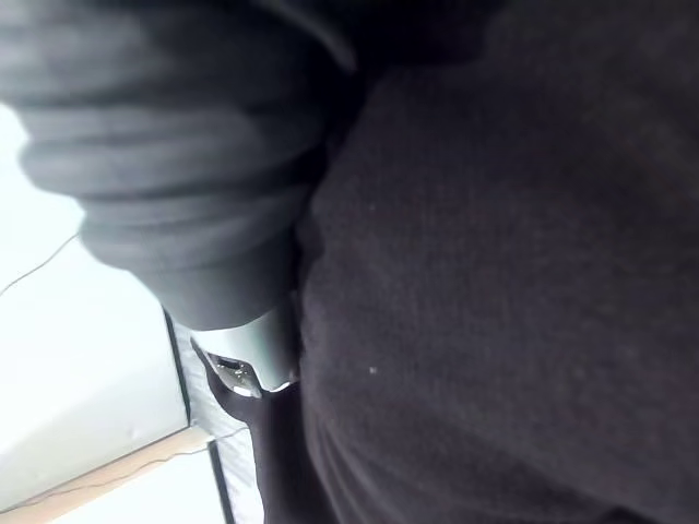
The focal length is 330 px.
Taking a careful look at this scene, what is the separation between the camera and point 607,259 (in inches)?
1.70

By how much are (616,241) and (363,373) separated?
0.142 feet

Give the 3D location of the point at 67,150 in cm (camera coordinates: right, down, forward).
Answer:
(-3.6, -1.6, 4.2)

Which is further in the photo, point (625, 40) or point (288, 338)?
point (288, 338)

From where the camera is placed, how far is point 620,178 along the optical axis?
0.138 ft

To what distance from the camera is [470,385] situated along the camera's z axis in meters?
0.053

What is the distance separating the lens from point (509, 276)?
4.8 centimetres

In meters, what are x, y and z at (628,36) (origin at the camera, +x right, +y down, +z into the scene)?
(0.035, -0.029, 0.039)

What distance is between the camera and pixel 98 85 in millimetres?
37

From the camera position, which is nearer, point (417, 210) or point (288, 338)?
point (417, 210)

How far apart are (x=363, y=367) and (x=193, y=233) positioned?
37 mm

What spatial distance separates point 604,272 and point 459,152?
0.083 ft

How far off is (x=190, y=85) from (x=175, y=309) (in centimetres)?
4.0

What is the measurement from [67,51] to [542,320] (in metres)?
0.067

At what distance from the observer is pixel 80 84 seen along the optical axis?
37mm

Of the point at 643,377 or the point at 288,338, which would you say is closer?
the point at 643,377

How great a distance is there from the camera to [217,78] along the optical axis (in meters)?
0.039

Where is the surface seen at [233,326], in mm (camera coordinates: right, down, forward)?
(-21, 10, 64)

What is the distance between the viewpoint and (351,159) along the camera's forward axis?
56mm

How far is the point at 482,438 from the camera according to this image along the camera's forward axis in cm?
5.4
